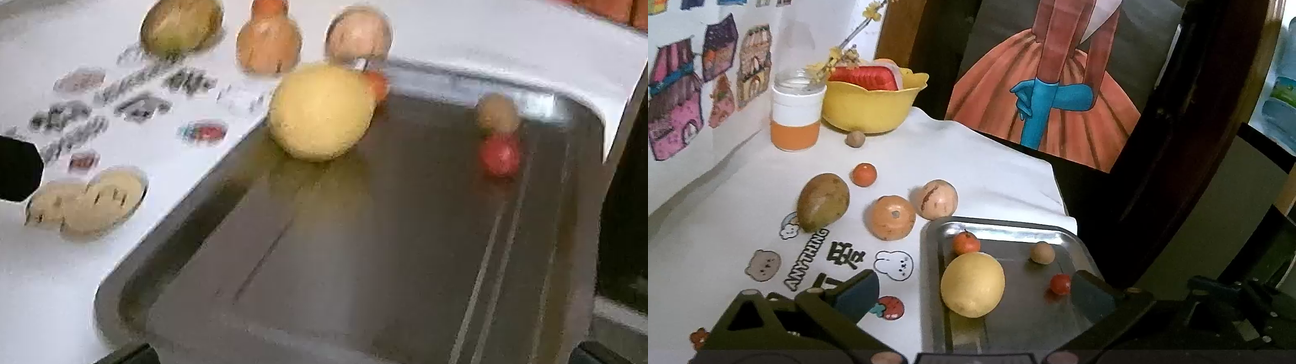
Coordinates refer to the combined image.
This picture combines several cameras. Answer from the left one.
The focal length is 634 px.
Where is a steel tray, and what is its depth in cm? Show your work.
Location: (383, 281)
Endpoints: (173, 208), (591, 296)
Size in pixels = sqrt((591 - 173)^2 + (296 - 208)^2) = 427 px
True size ≈ 20.7 cm
Distance = focal length * true size / size in pixels = 634 * 20.7 / 427 = 30.7 cm
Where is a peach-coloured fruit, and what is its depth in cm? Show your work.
Location: (359, 34)
Endpoints: (327, 36), (391, 30)
Size in pixels = sqrt((391 - 327)^2 + (36 - 30)^2) = 64 px
True size ≈ 5.0 cm
Distance = focal length * true size / size in pixels = 634 * 5.0 / 64 = 49.5 cm
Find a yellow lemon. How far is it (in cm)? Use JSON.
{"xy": [321, 113], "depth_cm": 34.7}
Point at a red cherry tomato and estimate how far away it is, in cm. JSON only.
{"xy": [500, 155], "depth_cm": 35.7}
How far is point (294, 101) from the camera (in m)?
0.350
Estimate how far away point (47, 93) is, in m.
0.417
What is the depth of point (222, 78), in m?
0.453
